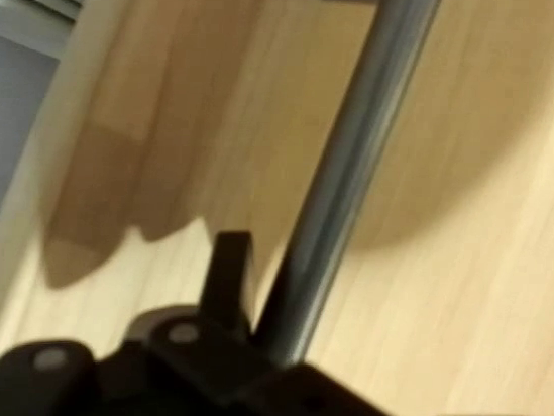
As seen in the photo, which lies farther from the camera: pixel (6, 19) or pixel (173, 323)? pixel (6, 19)
What is the depth value of pixel (299, 380), in millimeters? Roughly is fine. Write numbers in words. ninety-seven millimetres
What's the camera depth reading for pixel (12, 129), in millimeters? Roughly is fine. Write numbers in words. five hundred thirty-four millimetres
What distance separates pixel (118, 356) from the camera, in millimeters? Roughly is fine. Write numbers in words. one hundred nineteen millimetres
